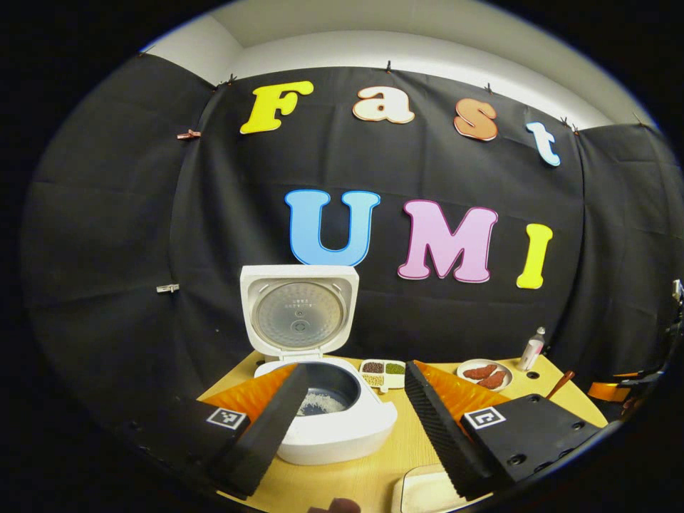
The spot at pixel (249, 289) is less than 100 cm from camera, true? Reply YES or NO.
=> YES
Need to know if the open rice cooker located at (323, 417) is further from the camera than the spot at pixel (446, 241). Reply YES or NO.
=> NO
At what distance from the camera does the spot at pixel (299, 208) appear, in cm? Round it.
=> 76
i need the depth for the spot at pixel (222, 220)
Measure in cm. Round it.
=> 78
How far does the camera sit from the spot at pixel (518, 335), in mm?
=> 697
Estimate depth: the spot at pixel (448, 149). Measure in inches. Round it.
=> 27
